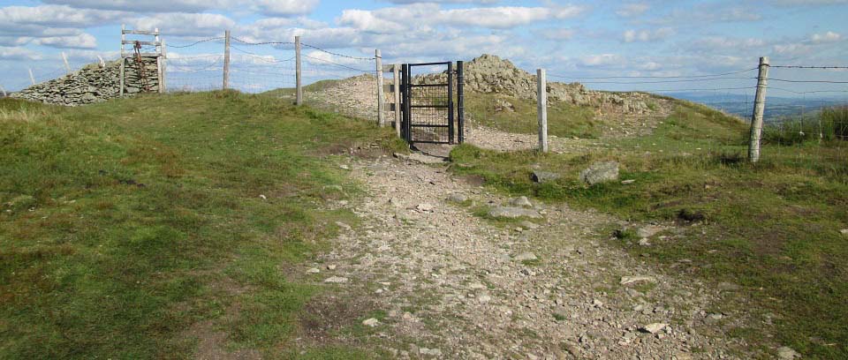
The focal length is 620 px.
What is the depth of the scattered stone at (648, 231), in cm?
802.3
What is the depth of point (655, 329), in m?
5.430
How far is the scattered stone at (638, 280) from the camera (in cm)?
654.7
